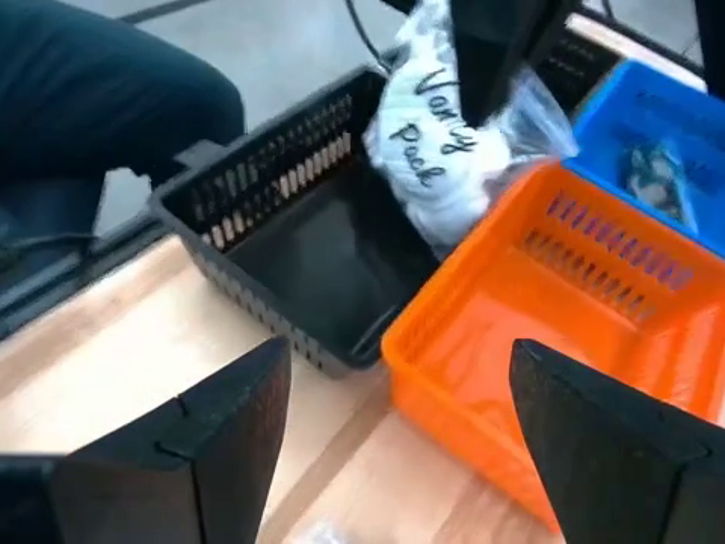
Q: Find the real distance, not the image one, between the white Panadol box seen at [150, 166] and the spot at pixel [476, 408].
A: no white Panadol box in view
Q: Say the depth of the spot at pixel [388, 203].
A: about 29 centimetres
